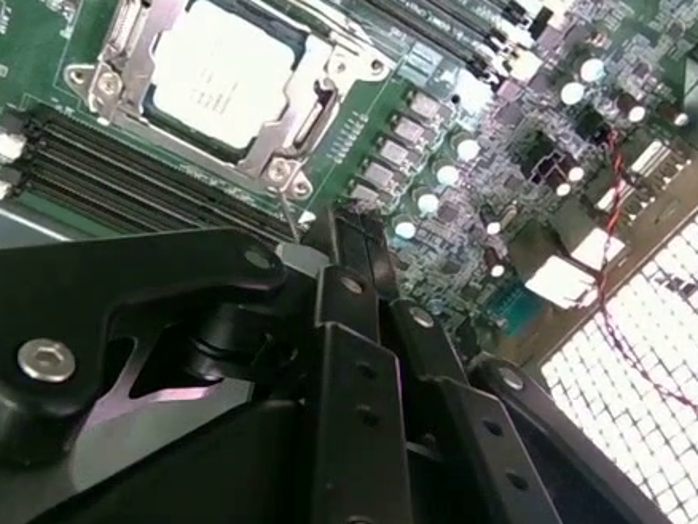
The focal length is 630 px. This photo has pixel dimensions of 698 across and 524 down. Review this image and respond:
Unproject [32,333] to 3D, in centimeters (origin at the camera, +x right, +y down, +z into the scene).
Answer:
(-3.8, 0.9, 7.2)

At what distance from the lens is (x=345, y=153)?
24.8cm

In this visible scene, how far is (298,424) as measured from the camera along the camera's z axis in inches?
3.33

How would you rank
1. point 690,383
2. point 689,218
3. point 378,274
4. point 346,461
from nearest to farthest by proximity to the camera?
1. point 346,461
2. point 378,274
3. point 690,383
4. point 689,218

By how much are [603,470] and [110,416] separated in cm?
7.8

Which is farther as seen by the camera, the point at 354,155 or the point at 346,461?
the point at 354,155

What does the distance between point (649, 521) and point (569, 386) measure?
0.511 ft

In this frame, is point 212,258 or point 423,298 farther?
point 423,298

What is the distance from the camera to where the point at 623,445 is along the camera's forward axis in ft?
0.701

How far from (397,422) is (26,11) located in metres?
0.206

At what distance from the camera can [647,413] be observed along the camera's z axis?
21.1 cm

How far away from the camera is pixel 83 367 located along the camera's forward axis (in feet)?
0.235

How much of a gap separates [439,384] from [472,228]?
17.5 centimetres

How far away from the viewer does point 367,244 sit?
5.88 inches

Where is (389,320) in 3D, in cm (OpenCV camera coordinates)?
(0.8, 1.2, 12.4)

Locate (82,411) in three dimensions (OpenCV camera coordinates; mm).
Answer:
(-30, 17, 68)

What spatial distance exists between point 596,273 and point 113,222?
19.4 cm

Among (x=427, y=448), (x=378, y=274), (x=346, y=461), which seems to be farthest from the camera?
(x=378, y=274)

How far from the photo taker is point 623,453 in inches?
8.36

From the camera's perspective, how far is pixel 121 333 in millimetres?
89

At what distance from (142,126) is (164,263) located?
0.509 feet

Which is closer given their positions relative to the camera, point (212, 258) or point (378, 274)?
point (212, 258)

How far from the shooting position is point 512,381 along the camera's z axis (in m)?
0.121
